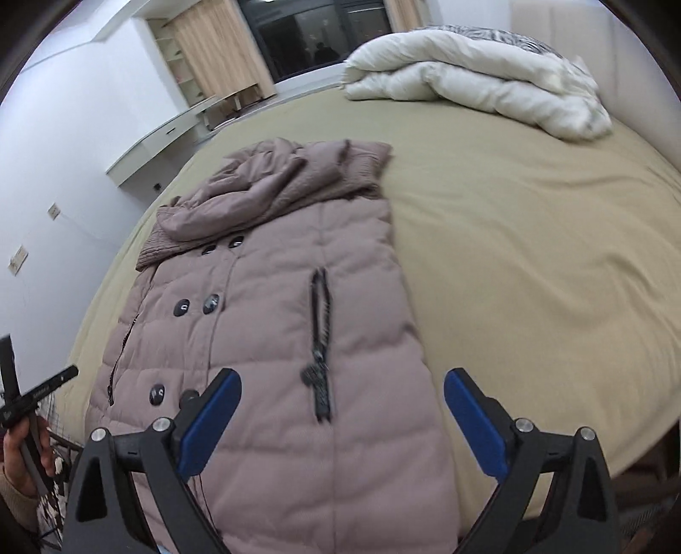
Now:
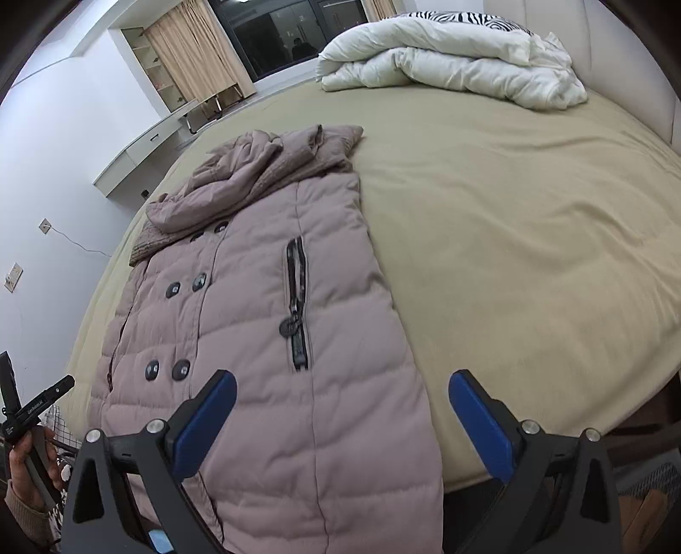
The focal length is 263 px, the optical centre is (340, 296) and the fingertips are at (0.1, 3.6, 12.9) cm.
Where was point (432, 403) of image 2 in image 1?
[455, 465]
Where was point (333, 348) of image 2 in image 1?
[359, 403]
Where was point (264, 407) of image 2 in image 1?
[283, 457]
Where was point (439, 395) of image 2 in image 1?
[463, 457]
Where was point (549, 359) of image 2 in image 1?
[568, 422]
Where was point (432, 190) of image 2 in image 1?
[467, 229]
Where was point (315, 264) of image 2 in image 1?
[342, 306]
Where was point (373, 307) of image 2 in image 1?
[404, 362]
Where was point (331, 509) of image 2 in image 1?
out of view
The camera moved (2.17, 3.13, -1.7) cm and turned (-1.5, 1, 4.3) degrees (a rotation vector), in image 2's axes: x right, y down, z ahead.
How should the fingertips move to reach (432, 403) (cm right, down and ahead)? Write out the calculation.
Match in image 1: (455, 465)
Lens distortion: too large to triangulate
Depth by eye ≈ 15.9 cm
Right of the camera ≈ 6.2 cm
Down from the camera ≈ 7.2 cm
From the fingertips = (right, down, depth) − fingertips = (6.2, 7.2, 15.9) − (0.1, 3.6, 12.9) = (6.1, 3.6, 3.0) cm
Between the fingers? no
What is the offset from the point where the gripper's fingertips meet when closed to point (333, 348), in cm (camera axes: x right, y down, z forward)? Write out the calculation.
Match in image 1: (359, 403)
Lens distortion: too large to triangulate
Depth by eye ≈ 19.2 cm
Right of the camera = (x − centre x) × depth ÷ focal length = (333 − 340) × 19.2 ÷ 263 = -0.5 cm
Down from the camera = (y − centre y) × depth ÷ focal length = (348 − 296) × 19.2 ÷ 263 = 3.8 cm
From the fingertips = (right, down, depth) − fingertips = (-0.5, 3.8, 19.2) − (0.1, 3.6, 12.9) = (-0.6, 0.2, 6.3) cm
Between the fingers? no
